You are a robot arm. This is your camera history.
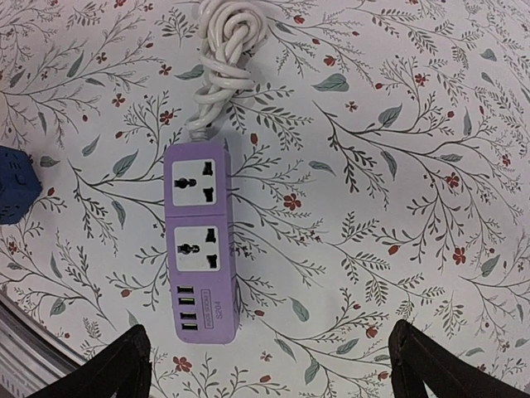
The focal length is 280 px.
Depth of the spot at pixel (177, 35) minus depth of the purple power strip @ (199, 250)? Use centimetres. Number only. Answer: 3.9
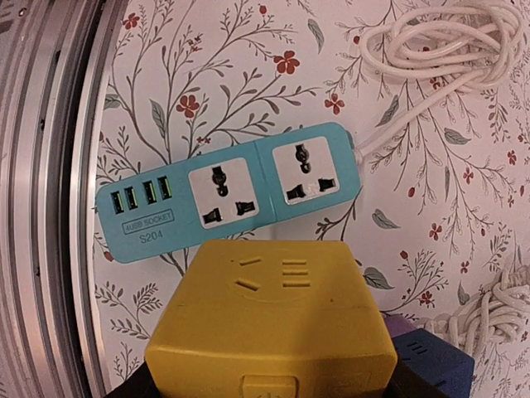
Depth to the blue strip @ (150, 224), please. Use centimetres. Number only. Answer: 15.3
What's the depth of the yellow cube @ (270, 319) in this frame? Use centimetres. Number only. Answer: 6.5
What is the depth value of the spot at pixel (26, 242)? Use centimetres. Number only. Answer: 17.1
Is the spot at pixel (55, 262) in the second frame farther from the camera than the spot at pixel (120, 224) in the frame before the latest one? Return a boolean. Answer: false
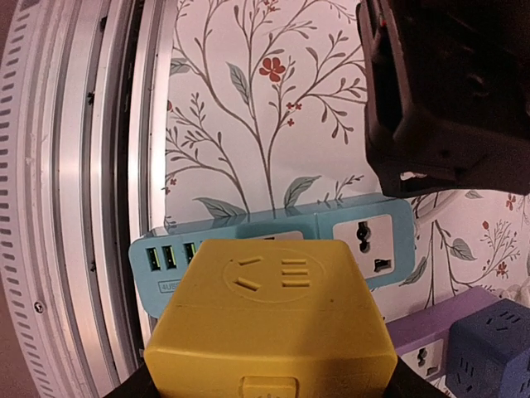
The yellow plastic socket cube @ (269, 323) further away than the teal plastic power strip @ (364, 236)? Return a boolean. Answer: false
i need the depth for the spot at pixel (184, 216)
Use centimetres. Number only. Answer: 17.0
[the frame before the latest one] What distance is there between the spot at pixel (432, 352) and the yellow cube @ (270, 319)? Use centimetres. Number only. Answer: 14.1
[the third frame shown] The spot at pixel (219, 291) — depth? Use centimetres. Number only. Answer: 7.5
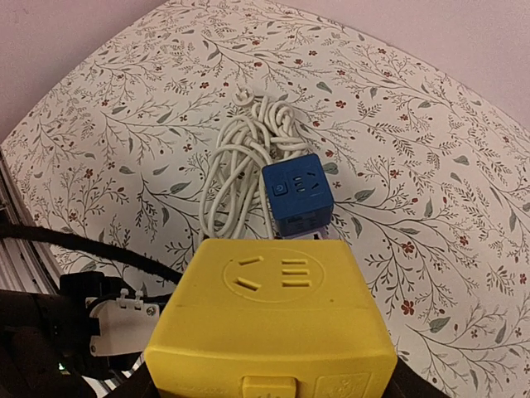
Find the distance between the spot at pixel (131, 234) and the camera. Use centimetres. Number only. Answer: 35.4
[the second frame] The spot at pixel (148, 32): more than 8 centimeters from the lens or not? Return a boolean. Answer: true
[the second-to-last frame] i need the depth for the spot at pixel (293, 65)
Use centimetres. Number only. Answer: 16.3
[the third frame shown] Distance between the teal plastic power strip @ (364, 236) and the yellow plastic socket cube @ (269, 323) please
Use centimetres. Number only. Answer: 9.5
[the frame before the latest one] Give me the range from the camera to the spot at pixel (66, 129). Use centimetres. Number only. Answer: 16.2
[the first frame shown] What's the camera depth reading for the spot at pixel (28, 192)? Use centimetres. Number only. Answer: 21.6
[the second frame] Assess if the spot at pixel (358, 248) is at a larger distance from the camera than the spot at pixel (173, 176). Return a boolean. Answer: true
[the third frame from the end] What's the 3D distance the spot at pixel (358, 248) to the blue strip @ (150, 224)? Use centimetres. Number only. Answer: 14.4
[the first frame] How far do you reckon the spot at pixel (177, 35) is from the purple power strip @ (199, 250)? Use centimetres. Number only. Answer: 20.9
